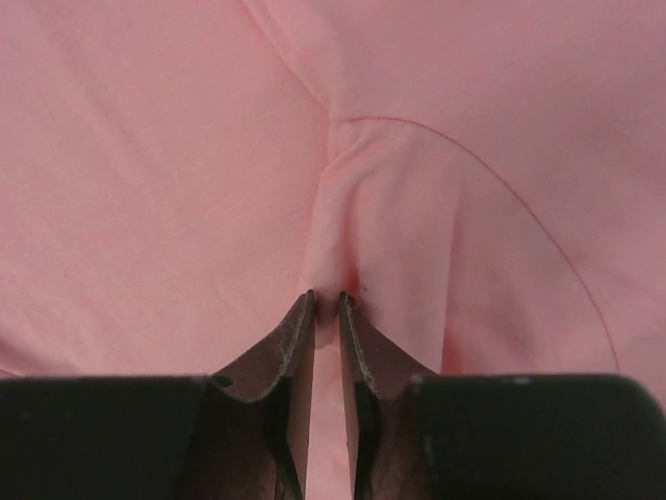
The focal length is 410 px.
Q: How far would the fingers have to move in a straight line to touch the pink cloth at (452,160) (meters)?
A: 0.070 m
